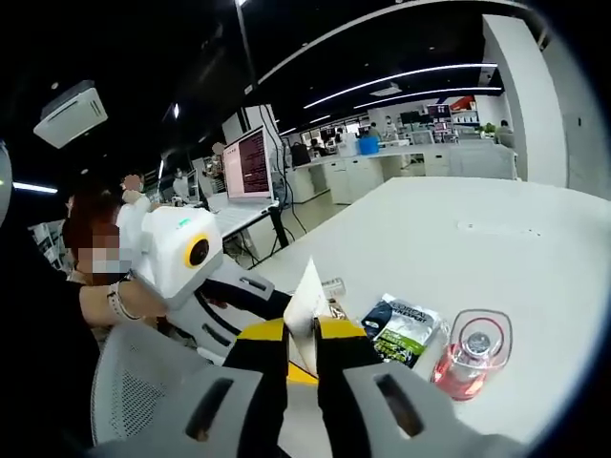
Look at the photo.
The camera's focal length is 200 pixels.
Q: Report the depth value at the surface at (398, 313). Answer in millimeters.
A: It's 268 mm away.
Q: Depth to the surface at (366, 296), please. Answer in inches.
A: The camera is 13.0 in from the surface at (366, 296).
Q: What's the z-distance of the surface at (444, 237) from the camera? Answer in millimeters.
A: The camera is 403 mm from the surface at (444, 237).
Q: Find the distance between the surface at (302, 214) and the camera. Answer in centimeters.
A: Depth: 329.7 cm.
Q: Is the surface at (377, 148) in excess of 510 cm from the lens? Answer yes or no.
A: no
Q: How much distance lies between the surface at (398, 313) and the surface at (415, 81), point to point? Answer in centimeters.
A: approx 587.3 cm
